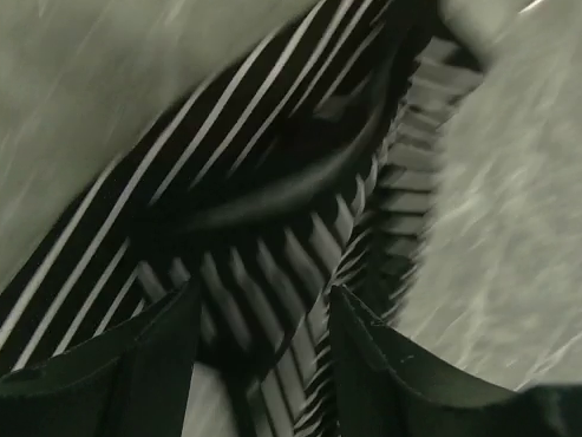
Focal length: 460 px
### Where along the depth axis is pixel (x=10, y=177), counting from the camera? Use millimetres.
153 millimetres

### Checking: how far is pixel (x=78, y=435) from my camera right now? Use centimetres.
6.0 centimetres

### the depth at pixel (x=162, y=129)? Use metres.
0.175 metres

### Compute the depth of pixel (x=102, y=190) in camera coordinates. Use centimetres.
16.9 centimetres

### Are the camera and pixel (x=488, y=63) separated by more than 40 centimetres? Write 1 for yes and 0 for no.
0

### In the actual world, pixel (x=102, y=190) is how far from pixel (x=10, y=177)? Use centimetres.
3.0 centimetres

